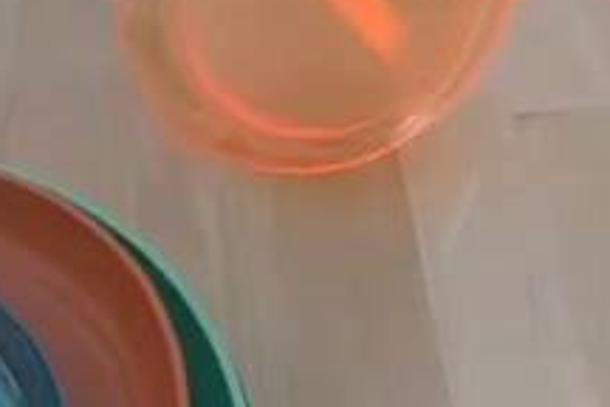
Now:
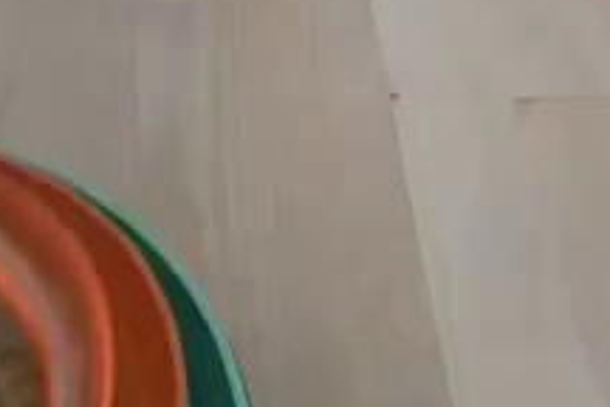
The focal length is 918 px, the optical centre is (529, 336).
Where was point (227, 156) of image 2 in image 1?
[229, 172]
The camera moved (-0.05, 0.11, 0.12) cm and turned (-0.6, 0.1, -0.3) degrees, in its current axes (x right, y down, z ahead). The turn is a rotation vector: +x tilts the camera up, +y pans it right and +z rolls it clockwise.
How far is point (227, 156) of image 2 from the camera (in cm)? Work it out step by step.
In image 1: (229, 172)
Lens distortion: small
Without the rotation = (229, 172) rotated by (0.6, -0.1, 0.3) degrees = (228, 160)
Disparity in y = 160 − 156 = 4 px, too small to triangulate
Depth by eye ≈ 32.7 cm
